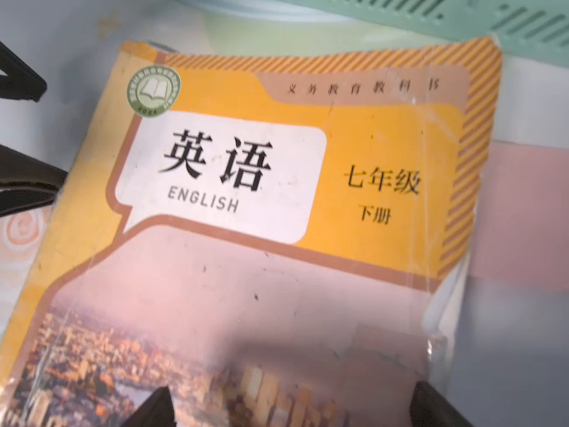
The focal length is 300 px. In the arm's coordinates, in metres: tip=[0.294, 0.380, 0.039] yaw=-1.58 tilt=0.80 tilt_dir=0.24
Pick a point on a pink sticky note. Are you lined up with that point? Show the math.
Pink sticky note: pixel (534, 218)
Where the gripper would land, going straight down: (292, 383)
Offset right in the picture ≈ 0.091 m
Offset up in the picture ≈ 0.055 m
Picture right, in the arm's axes = (cos(yaw), sin(yaw)) = (cos(-1.58), sin(-1.58)) = (-0.009, -1.000)
Picture up, in the arm's axes = (-sin(yaw), cos(yaw)) = (1.000, -0.009)
Move = offset right · picture right + offset up · picture up = 0.091 · (-0.009, -1.000) + 0.055 · (1.000, -0.009) = (0.054, -0.091) m
Goal = tip + move = (0.294, 0.380) + (0.054, -0.091) = (0.348, 0.289) m
Length of the move = √(0.054² + (-0.091)²) = 0.106 m
Lined up (within 0.02 m)? 0.106 ≥ 0.02, so no
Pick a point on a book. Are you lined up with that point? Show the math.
Book: pixel (246, 251)
Where the gripper would land, going straight down: (292, 383)
Offset right in the picture ≈ -0.018 m
Offset up in the picture ≈ 0.046 m
Picture right, in the arm's axes = (cos(yaw), sin(yaw)) = (cos(-1.58), sin(-1.58)) = (-0.009, -1.000)
Picture up, in the arm's axes = (-sin(yaw), cos(yaw)) = (1.000, -0.009)
Move = offset right · picture right + offset up · picture up = -0.018 · (-0.009, -1.000) + 0.046 · (1.000, -0.009) = (0.046, 0.018) m
Goal = tip + move = (0.294, 0.380) + (0.046, 0.018) = (0.340, 0.398) m
Length of the move = √(0.046² + 0.018²) = 0.049 m
Lined up (within 0.02 m)? 0.049 ≥ 0.02, so no
